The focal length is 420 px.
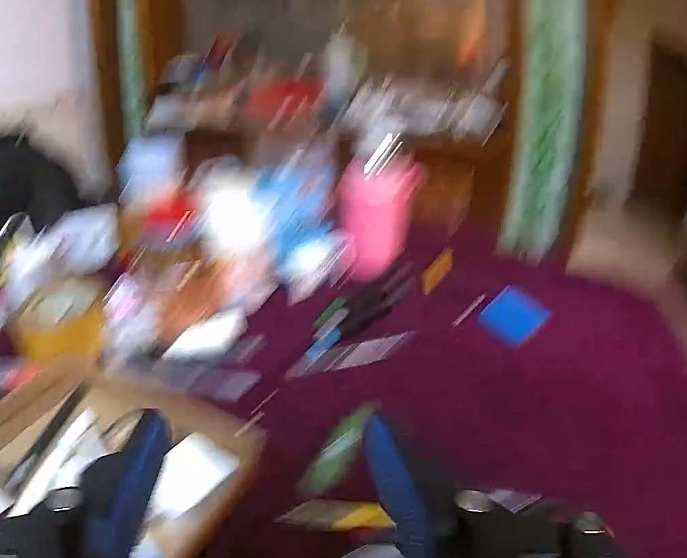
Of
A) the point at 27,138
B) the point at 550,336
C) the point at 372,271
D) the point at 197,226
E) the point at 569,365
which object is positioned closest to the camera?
the point at 197,226

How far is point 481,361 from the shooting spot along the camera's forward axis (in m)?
0.413

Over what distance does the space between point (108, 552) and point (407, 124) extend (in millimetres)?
1240

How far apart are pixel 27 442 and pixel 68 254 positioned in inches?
35.89

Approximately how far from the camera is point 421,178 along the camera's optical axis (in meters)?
1.208

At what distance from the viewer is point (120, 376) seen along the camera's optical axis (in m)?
0.297

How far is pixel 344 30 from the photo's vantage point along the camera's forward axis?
1229 millimetres

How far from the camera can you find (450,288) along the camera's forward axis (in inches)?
21.18

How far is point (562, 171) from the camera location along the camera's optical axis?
4.027 ft

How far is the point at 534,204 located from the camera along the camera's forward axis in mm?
1308

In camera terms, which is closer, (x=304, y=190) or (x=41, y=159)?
(x=304, y=190)

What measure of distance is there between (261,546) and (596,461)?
0.289 m

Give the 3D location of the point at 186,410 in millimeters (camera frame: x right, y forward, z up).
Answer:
(-111, 277, -95)

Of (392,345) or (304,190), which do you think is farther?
(304,190)

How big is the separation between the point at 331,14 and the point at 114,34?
0.877 metres

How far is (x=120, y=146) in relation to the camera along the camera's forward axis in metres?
1.522

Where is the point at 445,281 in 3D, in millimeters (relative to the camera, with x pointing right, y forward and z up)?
(138, 556, -2)

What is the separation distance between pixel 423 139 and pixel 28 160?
128.2 centimetres

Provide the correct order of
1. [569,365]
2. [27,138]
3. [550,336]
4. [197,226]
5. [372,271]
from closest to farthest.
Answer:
[197,226]
[569,365]
[550,336]
[372,271]
[27,138]

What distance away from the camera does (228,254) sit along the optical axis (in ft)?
1.398

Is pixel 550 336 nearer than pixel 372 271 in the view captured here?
Yes

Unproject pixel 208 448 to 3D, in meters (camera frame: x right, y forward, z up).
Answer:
(-0.090, 0.260, -0.117)

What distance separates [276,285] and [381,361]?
169 mm
